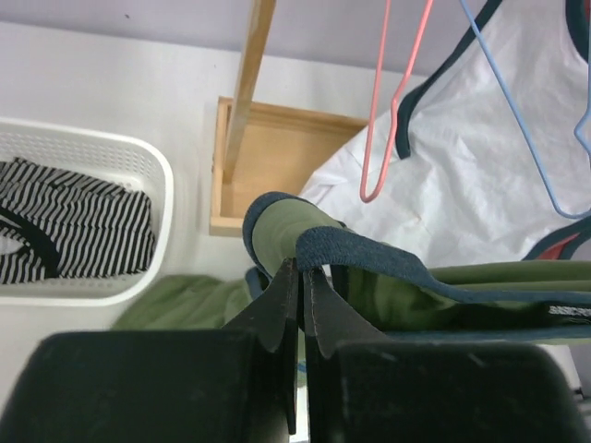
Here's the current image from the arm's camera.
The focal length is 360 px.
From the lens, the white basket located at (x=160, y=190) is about 537 mm away.
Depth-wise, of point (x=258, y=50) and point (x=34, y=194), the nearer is point (x=258, y=50).
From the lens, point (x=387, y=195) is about 576 mm away.
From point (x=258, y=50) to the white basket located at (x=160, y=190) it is 280 mm.
